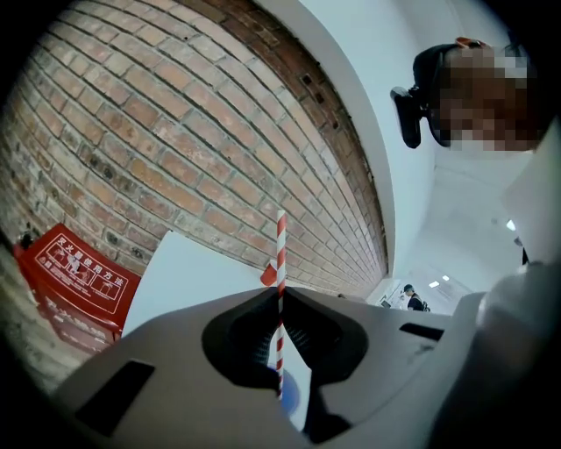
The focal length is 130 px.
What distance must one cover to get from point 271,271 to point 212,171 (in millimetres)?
379

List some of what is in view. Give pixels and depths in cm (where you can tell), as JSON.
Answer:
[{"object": "straw", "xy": [280, 255], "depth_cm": 11.1}, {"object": "blue cup", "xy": [290, 397]}]

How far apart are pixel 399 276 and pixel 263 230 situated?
3.50m

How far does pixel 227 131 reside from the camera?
31.3 centimetres

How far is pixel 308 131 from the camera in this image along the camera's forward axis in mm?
415

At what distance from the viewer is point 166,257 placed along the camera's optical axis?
0.25 m

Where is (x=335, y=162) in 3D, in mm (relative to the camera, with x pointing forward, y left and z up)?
(524, -240, 262)

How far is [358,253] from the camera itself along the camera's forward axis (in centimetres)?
102.1

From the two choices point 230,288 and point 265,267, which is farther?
point 265,267

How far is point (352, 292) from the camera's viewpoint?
1497 mm

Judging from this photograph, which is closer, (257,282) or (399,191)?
(257,282)

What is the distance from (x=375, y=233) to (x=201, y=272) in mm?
1302

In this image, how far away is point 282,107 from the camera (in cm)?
34.3

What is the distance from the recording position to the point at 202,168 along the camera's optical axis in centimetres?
32.4

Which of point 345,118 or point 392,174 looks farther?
point 392,174

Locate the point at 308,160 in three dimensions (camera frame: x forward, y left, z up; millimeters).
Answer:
(463, -108, 235)

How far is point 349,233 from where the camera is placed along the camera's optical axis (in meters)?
0.81

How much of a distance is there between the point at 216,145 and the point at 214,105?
112 millimetres
